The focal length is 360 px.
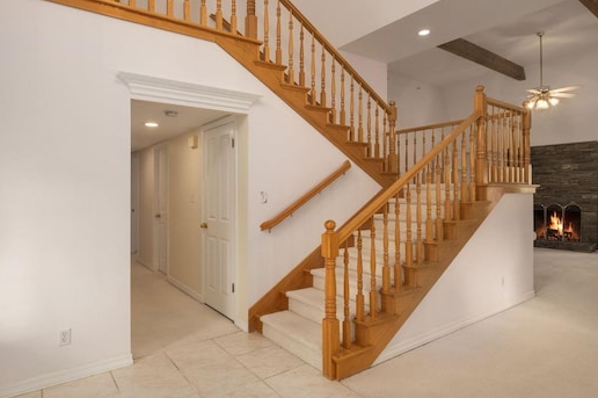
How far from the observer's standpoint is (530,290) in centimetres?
480

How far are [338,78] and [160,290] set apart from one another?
13.0ft

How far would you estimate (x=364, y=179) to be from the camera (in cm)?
443

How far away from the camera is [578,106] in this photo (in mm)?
8287

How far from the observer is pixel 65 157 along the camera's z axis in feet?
8.46

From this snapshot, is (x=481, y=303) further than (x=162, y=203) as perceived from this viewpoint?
No

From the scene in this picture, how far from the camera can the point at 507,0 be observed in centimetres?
410

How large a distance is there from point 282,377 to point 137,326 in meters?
1.77

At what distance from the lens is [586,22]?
652 cm

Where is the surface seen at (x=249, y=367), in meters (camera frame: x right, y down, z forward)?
(-0.38, 1.30, 2.85)

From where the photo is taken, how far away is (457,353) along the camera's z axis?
10.3ft

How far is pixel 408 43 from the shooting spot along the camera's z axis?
5309 mm

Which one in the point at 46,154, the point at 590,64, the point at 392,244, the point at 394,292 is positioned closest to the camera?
the point at 46,154

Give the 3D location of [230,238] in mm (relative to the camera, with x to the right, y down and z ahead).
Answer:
(-725, 409, 3799)

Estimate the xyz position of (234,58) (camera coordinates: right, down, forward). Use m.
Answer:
(-0.61, -1.33, 3.39)

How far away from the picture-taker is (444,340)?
3.40 metres

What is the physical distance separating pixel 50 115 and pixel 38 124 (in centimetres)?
10

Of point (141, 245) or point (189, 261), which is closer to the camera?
point (189, 261)

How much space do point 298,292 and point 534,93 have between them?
19.9ft

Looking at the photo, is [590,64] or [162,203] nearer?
[162,203]

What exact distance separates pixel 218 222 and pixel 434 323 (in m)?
2.40

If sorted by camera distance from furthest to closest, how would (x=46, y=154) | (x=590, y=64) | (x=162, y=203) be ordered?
(x=590, y=64)
(x=162, y=203)
(x=46, y=154)

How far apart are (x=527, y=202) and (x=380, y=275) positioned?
8.76ft
